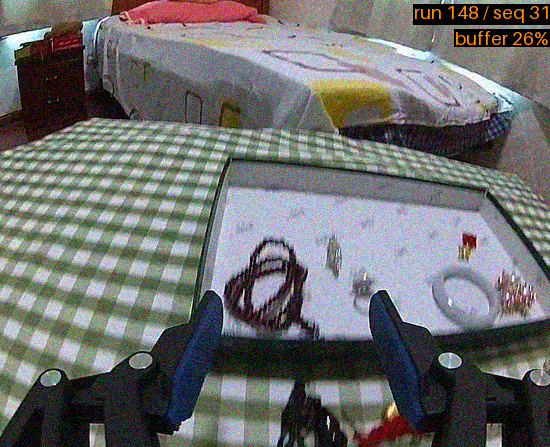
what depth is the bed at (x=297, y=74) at Approx. 54.9cm
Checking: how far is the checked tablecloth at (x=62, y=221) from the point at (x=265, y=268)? Approx. 21.0cm
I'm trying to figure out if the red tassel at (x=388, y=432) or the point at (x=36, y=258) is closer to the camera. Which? The red tassel at (x=388, y=432)
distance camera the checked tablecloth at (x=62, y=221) Approx. 27.2cm
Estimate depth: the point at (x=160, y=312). Approx. 21.4cm
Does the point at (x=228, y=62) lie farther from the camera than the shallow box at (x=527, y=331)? Yes
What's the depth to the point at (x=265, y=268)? Approx. 25.6cm
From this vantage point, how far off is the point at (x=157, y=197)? Approx. 31.9cm
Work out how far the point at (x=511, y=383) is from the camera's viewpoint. Approx. 6.0cm
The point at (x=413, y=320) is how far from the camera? Approx. 22.8cm
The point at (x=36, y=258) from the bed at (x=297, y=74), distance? Approx. 51.0cm
